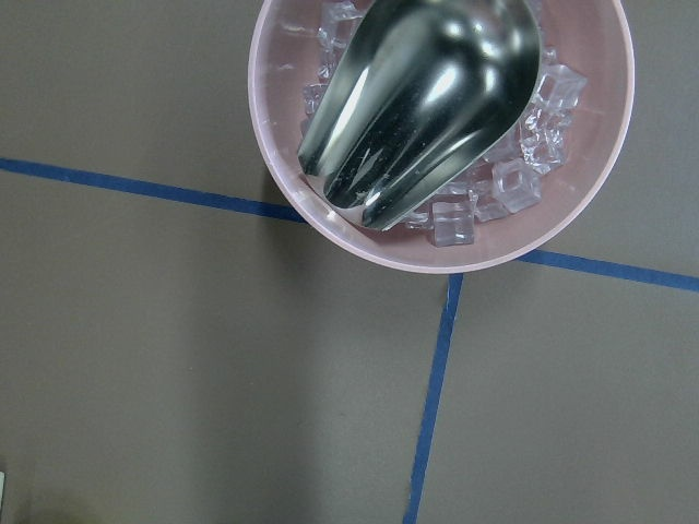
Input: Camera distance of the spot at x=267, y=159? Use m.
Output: ~0.270 m
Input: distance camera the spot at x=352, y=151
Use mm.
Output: ~292 mm
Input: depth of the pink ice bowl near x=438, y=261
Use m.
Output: ~0.284 m
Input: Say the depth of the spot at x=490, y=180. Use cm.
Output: ~31.3 cm
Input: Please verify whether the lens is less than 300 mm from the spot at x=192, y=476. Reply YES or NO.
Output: NO
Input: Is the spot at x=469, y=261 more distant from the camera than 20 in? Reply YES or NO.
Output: NO
